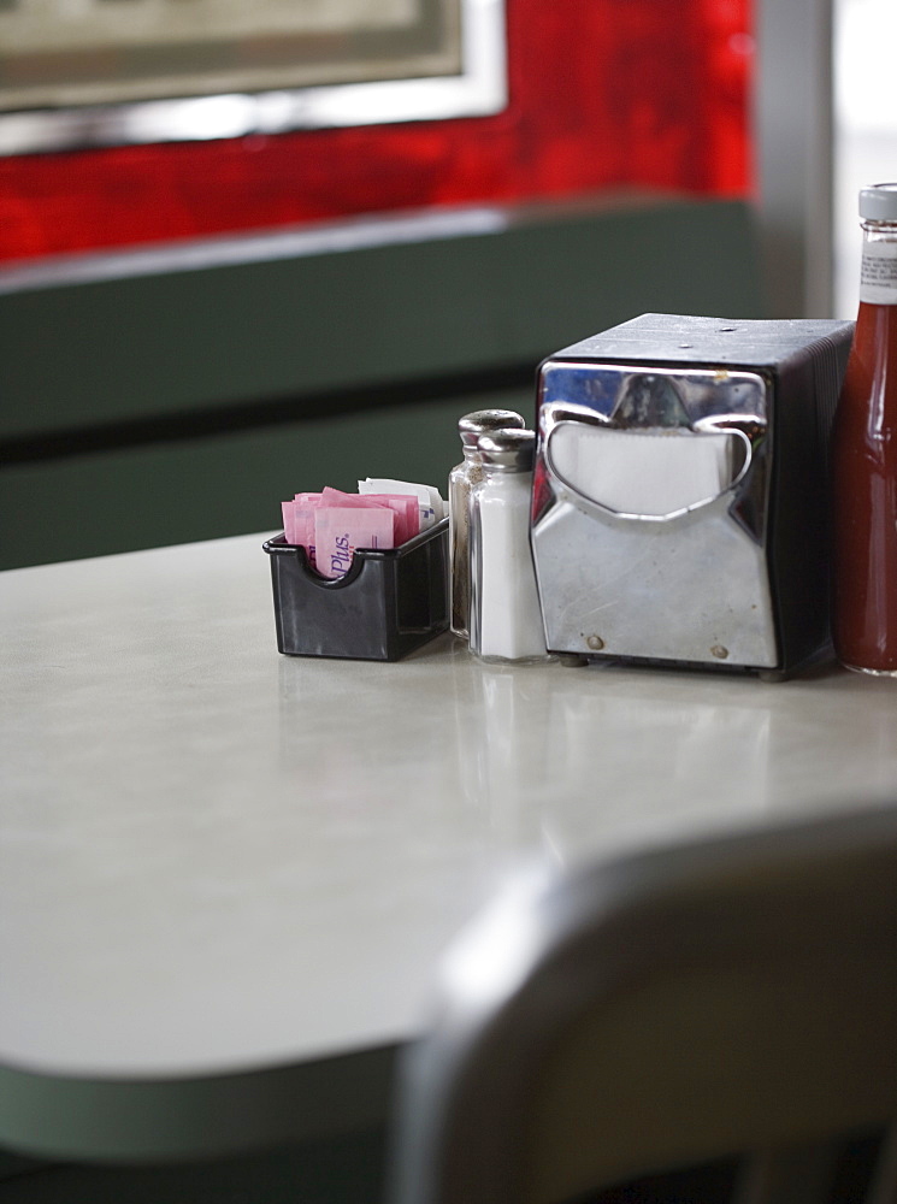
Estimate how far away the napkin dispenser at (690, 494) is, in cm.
144.7
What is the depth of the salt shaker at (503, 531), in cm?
149.1
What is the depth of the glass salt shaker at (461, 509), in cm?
152.0
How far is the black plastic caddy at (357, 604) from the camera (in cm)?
150.8
